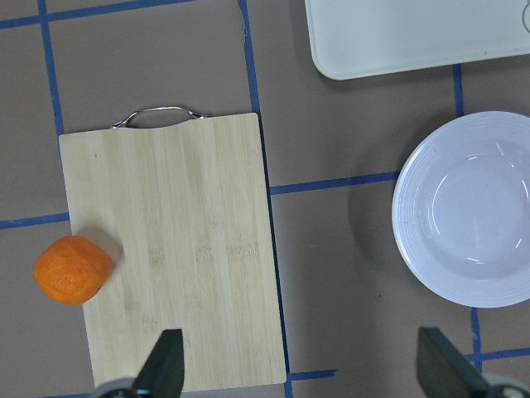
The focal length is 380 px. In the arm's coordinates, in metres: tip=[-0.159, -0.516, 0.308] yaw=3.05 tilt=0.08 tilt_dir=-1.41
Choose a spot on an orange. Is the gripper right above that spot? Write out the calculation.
Orange: at (73, 269)
Going straight down, the gripper lands at: (284, 237)
Error right in the picture ≈ -0.230 m
Error up in the picture ≈ -0.022 m
Picture right, in the arm's axes = (cos(yaw), sin(yaw)) = (cos(3.05), sin(3.05)) = (-0.996, 0.091)
Picture up, in the arm's axes = (-sin(yaw), cos(yaw)) = (-0.091, -0.996)
Move = error right × picture right + error up × picture up = -0.230 × (-0.996, 0.091) + (-0.022) × (-0.091, -0.996) = (0.231, 0.001) m
Target = tip + move = (-0.159, -0.516) + (0.231, 0.001) = (0.072, -0.515) m
Distance to move = √(0.231² + 0.001²) = 0.231 m
Lined up (within 0.02 m)? 0.231 ≥ 0.02, so no
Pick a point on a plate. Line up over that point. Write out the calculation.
Plate: at (469, 208)
Going straight down, the gripper lands at: (284, 237)
Error right in the picture ≈ 0.220 m
Error up in the picture ≈ 0.032 m
Picture right, in the arm's axes = (cos(yaw), sin(yaw)) = (cos(3.05), sin(3.05)) = (-0.996, 0.091)
Picture up, in the arm's axes = (-sin(yaw), cos(yaw)) = (-0.091, -0.996)
Move = error right × picture right + error up × picture up = 0.220 × (-0.996, 0.091) + 0.032 × (-0.091, -0.996) = (-0.222, -0.012) m
Target = tip + move = (-0.159, -0.516) + (-0.222, -0.012) = (-0.381, -0.528) m
Distance to move = √((-0.222)² + (-0.012)²) = 0.222 m
Lined up before moving (within 0.02 m)? 0.222 ≥ 0.02, so no
